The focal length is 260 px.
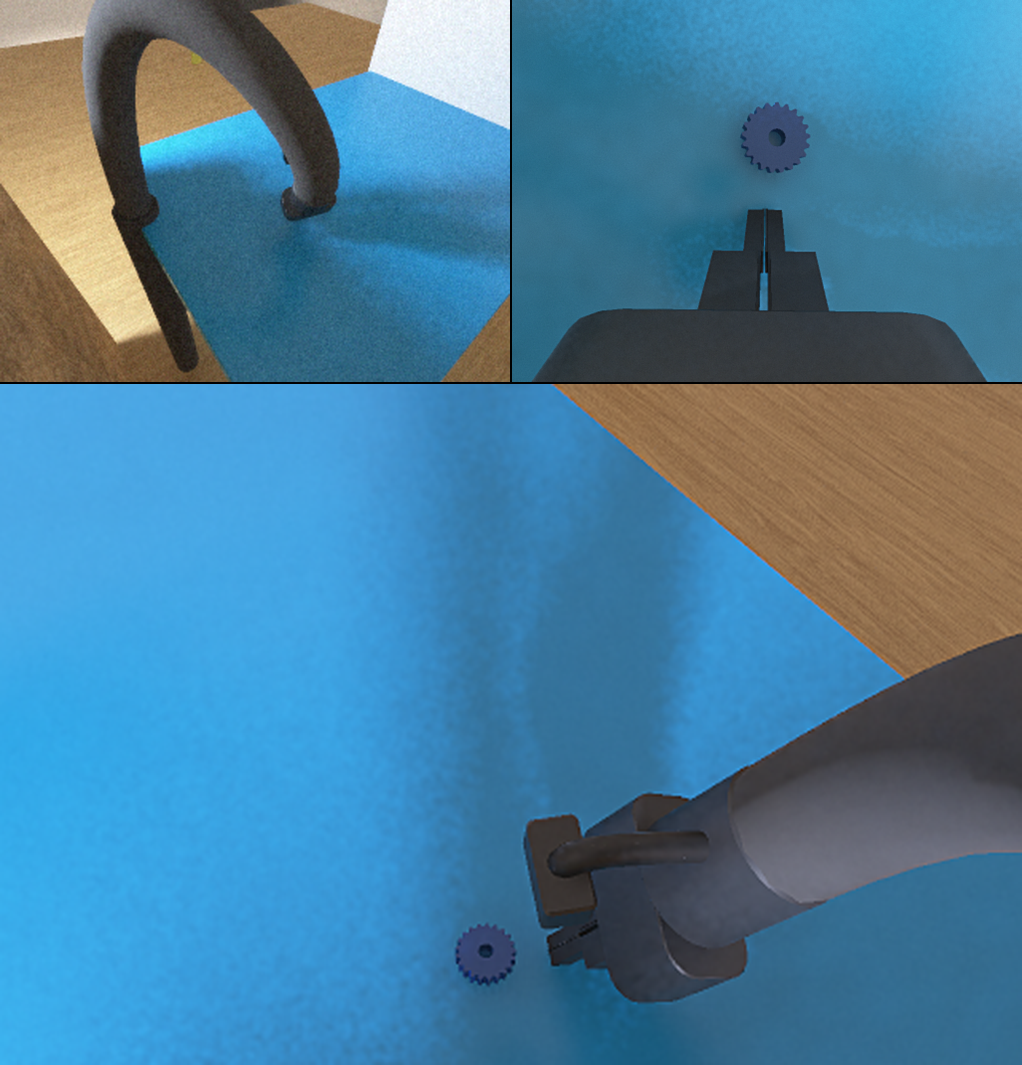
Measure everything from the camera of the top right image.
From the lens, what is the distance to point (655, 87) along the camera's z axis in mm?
120

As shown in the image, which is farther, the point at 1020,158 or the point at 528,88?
the point at 1020,158

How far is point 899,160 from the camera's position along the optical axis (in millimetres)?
146

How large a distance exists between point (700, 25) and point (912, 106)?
4.77 inches

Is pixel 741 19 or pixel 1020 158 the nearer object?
pixel 741 19

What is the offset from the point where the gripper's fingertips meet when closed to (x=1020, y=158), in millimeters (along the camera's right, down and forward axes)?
(161, -34, 33)

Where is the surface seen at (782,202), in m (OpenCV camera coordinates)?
(0.008, 0.006, 0.134)

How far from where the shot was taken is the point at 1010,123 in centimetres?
16.0

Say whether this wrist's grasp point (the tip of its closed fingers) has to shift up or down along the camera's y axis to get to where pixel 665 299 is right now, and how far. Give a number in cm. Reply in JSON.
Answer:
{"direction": "down", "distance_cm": 3.9}

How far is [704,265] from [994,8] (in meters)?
0.224

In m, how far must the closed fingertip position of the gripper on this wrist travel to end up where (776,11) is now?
0.105

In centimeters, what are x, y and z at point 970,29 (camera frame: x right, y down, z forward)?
(12.0, -9.6, 15.1)

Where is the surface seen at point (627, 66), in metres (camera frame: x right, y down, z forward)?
(-0.064, -0.057, 0.118)

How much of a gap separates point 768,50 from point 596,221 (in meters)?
0.117

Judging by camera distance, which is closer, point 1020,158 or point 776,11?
point 776,11

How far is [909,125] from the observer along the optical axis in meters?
0.147

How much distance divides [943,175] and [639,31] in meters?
0.178

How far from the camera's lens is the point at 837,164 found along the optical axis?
13.9 cm

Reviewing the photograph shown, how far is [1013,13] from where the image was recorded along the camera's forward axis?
15.7 centimetres

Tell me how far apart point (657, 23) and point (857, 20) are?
102mm

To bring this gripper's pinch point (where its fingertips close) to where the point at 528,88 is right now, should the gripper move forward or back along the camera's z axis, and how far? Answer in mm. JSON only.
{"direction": "back", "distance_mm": 18}

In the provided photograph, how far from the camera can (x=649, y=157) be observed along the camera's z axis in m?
0.121

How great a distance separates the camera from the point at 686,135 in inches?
4.87

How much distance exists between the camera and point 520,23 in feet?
0.359
